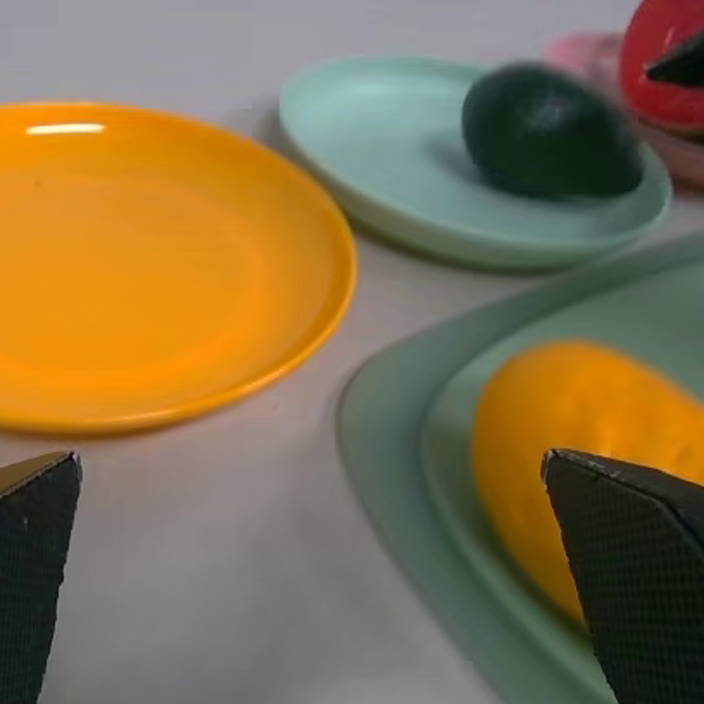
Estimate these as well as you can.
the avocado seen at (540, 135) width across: 7.6 cm
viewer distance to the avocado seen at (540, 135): 31.0 cm
